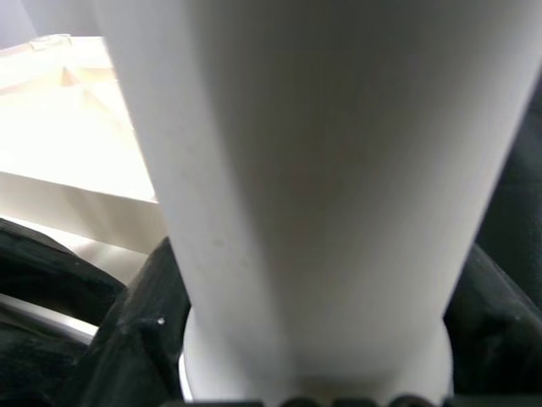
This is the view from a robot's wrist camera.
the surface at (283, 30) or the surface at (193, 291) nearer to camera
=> surface at (283, 30)
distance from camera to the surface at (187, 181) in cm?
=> 5.9
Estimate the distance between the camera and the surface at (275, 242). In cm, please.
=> 5.9
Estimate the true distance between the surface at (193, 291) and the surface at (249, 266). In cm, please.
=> 1.2
